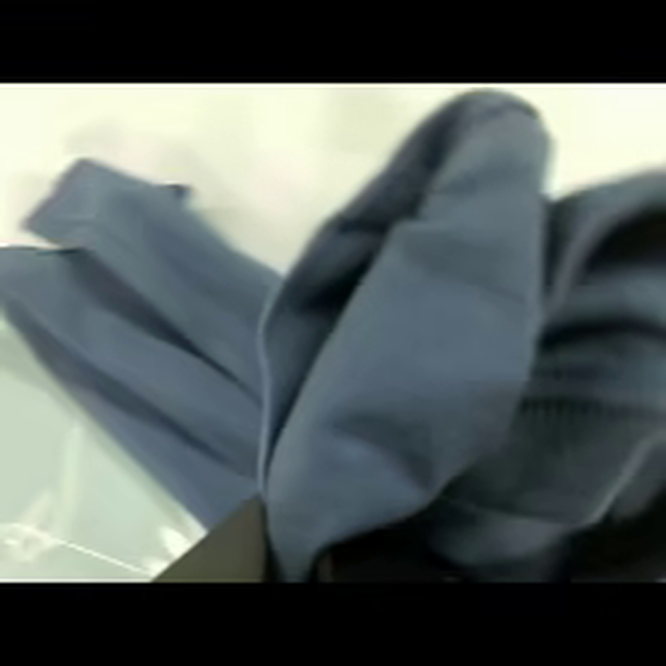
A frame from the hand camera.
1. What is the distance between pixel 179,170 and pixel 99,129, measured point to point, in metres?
approx 0.057 m
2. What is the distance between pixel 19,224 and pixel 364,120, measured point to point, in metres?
approx 0.212 m
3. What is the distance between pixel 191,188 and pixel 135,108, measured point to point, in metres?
approx 0.059 m
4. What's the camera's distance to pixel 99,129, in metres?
0.396 m from the camera.
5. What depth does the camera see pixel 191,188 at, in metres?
Roughly 0.382 m.
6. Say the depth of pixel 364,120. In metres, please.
Looks like 0.356 m.
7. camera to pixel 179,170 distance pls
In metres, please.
Depth: 0.383 m.
